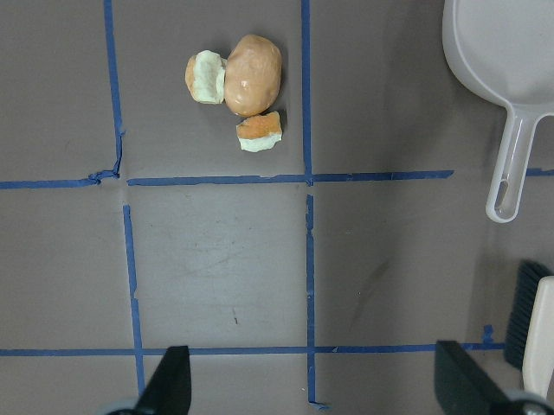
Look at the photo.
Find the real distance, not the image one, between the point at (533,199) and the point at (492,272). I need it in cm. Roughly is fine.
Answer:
11 centimetres
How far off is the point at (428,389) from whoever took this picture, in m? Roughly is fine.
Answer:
Somewhere near 0.56 metres.
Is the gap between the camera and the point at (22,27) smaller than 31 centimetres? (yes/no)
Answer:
No.
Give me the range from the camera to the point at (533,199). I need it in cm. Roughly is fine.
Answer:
Approximately 52 centimetres.
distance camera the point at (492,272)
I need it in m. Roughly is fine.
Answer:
I'd estimate 0.53 metres.
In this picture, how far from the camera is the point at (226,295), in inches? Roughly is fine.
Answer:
It's 21 inches away.
